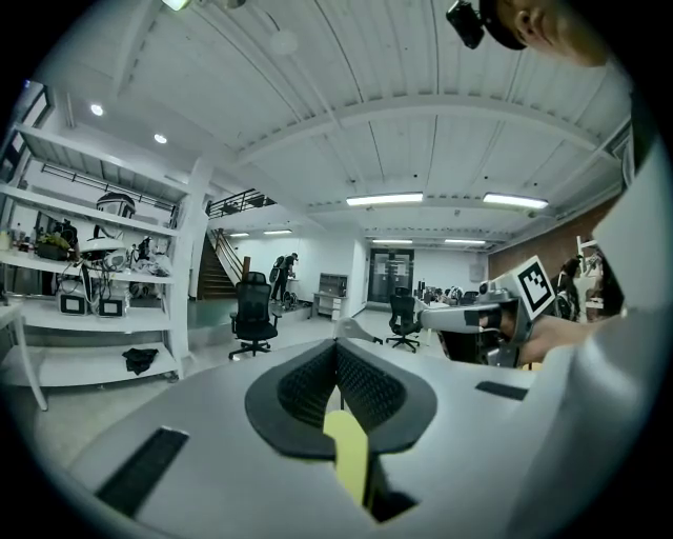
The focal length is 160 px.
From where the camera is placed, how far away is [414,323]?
2.531 m

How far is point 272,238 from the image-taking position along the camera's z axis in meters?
5.652

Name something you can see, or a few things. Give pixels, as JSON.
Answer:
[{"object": "tablecloth", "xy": [347, 455]}]

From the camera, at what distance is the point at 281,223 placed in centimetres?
523.1

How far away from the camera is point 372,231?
16.528ft

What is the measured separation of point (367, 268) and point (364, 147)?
4.333 m

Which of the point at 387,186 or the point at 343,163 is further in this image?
the point at 387,186

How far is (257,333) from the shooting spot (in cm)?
173.8

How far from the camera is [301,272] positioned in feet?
16.532

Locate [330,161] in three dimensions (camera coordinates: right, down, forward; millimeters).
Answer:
(-47, -1519, 2123)

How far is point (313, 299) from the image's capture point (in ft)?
14.799

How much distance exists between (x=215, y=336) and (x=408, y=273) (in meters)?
5.497

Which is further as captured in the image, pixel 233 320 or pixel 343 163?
pixel 343 163

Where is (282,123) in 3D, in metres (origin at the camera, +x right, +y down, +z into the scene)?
(-0.604, -1.643, 1.450)

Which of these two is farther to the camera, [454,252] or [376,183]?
[454,252]

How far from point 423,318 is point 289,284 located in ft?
16.128

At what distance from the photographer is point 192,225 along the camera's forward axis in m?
1.489

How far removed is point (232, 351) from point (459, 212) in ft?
16.572
